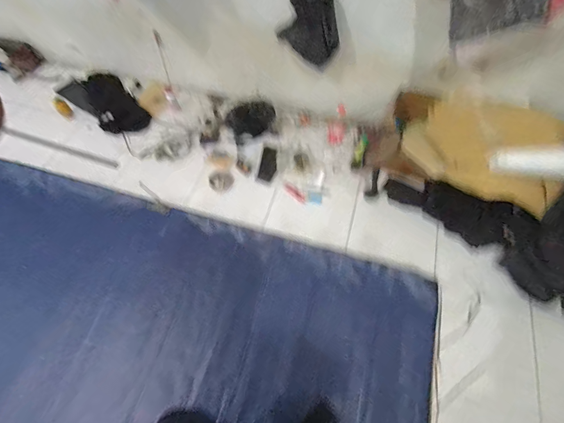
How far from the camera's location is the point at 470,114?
5.124 feet

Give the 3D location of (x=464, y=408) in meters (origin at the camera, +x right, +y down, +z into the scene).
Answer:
(0.734, 0.795, 1.278)

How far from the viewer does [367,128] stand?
1.72m

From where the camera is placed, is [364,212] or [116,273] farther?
[364,212]

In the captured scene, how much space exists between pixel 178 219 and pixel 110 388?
70.4 centimetres

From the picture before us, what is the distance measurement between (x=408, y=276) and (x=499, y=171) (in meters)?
0.62

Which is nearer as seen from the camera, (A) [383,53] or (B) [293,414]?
(B) [293,414]

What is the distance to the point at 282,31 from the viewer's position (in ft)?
4.82

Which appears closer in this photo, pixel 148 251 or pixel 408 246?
pixel 148 251

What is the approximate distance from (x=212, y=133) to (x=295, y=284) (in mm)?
947

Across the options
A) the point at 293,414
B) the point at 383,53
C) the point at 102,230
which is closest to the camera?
the point at 293,414

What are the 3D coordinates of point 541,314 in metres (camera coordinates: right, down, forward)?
(1.107, 0.439, 1.355)

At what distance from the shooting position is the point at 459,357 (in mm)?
1257

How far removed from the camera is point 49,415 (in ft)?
3.59

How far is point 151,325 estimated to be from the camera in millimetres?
1292

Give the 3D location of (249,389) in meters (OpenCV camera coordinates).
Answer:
(-0.120, 0.656, 1.168)

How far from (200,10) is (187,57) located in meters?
0.27

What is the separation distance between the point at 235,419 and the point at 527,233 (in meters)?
1.40

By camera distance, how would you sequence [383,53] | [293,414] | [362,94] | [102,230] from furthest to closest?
[362,94] > [383,53] > [102,230] > [293,414]

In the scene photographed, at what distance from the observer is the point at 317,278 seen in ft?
4.45

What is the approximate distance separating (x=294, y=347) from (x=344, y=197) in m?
0.77

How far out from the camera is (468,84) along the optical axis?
1.49m

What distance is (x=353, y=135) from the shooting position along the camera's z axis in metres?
1.75
